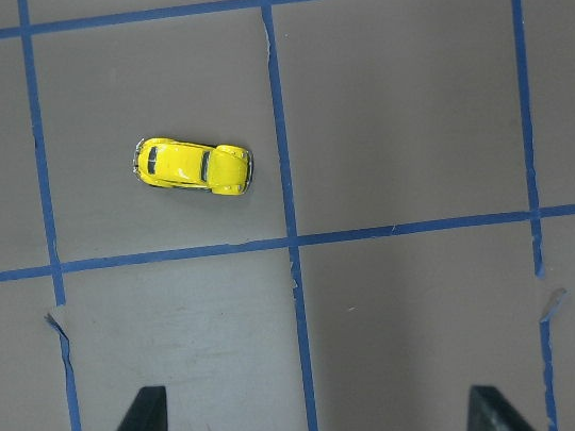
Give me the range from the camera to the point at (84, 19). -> 48.3 centimetres.
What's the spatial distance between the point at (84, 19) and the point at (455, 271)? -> 44.6 centimetres.
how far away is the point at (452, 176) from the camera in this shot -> 49.3 centimetres.
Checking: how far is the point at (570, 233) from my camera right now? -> 49.6 centimetres.
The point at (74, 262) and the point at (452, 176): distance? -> 38.9 centimetres.
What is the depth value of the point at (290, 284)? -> 49.6 centimetres.
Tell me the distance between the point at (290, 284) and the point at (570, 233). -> 28.4 centimetres.
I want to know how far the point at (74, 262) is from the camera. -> 49.4 centimetres.
